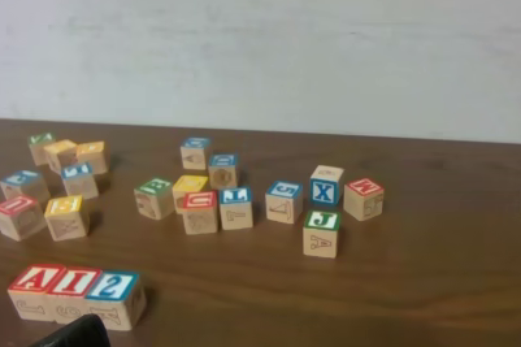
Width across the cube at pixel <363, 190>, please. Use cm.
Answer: 3.8 cm
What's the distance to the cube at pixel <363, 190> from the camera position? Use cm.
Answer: 42.5 cm
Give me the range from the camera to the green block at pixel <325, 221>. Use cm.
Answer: 37.8 cm
